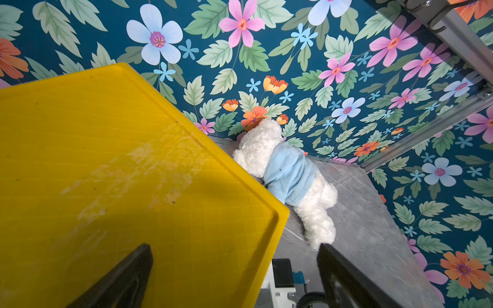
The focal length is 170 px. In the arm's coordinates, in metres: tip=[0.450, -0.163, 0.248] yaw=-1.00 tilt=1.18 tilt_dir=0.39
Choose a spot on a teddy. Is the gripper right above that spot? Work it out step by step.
Teddy: at (269, 158)
Spot straight below the gripper: (230, 256)
Error right in the image ≈ 0.144 m
Error up in the image ≈ 0.212 m
Image right, in the arm's axes = (cos(yaw), sin(yaw)) = (cos(-1.00), sin(-1.00)) = (0.540, -0.841)
Image up, in the arm's axes = (-sin(yaw), cos(yaw)) = (0.841, 0.540)
Move = error right * image right + error up * image up = 0.144 * (0.540, -0.841) + 0.212 * (0.841, 0.540) = (0.256, -0.007) m
Target = tip + move = (0.450, -0.163) + (0.256, -0.007) = (0.706, -0.170) m
Length of the move = sqrt(0.256^2 + (-0.007)^2) = 0.256 m
Lined up (within 0.02 m)? 0.256 >= 0.02, so no
